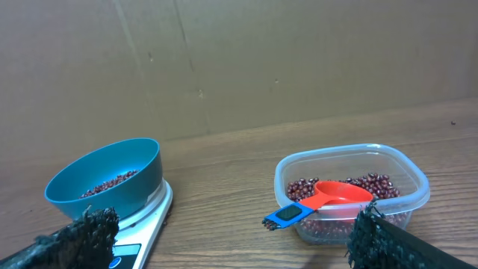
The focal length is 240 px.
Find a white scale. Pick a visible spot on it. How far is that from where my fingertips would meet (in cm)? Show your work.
Where the fingertips would meet: at (236, 222), depth ≈ 9.5 cm
White scale: at (140, 227), depth ≈ 34.8 cm
Forward = object depth − fingertip depth = 34.8 − 9.5 = 25.3 cm
Right of the fingertips ≈ -13.9 cm
Down from the fingertips ≈ 10.1 cm
Total distance = √(forward² + right² + down²) = √(25.3² + (-13.9)² + 10.1²) = 30.6 cm
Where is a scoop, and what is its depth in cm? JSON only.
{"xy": [334, 193], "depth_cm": 28.2}
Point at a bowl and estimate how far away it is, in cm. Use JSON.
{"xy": [131, 154], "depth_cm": 44.5}
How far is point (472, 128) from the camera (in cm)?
43.5
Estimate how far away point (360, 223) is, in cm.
9.0
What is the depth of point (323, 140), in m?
0.506
